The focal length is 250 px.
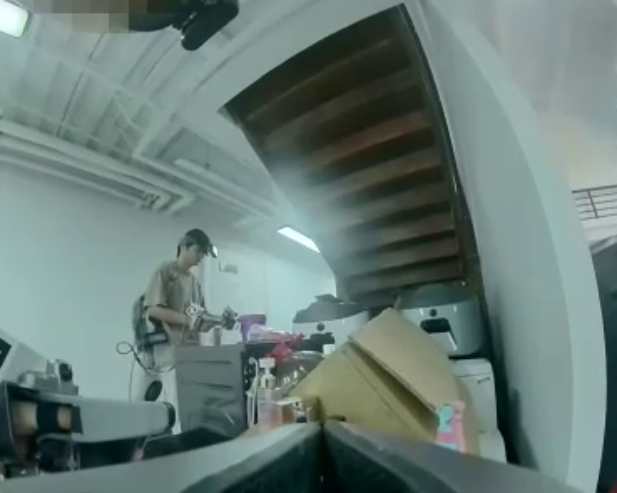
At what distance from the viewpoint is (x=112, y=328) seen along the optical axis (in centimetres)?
180.4

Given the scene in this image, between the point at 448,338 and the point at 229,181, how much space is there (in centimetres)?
215.3

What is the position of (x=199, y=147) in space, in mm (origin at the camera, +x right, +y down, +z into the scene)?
(-962, -903, 2189)

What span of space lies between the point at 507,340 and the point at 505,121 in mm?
1173

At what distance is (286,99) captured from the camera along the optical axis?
1.63 metres

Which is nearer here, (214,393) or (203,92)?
(214,393)

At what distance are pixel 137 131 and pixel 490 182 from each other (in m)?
2.50

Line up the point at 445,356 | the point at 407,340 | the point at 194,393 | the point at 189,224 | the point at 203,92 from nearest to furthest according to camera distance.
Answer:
the point at 407,340 → the point at 445,356 → the point at 194,393 → the point at 203,92 → the point at 189,224

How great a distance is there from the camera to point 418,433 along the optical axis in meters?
0.35

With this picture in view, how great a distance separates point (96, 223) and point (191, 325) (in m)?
1.61

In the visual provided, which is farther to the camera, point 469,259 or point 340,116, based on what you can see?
point 469,259

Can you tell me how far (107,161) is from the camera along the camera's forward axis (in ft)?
5.92

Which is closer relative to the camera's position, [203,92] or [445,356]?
[445,356]

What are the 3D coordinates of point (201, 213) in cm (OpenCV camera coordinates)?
(-123.4, -41.3, 288.1)

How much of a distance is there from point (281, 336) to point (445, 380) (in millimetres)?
664

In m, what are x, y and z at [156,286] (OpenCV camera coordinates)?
(-0.830, 0.190, 1.261)

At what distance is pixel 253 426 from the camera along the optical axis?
28.15 inches

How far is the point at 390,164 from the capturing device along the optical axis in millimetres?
1788

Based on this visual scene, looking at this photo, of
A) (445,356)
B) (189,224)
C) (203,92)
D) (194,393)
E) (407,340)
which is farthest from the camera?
(189,224)

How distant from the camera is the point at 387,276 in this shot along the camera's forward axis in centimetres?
243.4

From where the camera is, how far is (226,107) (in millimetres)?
1694

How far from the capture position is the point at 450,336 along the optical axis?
116.1 cm

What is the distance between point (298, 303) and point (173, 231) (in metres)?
2.04
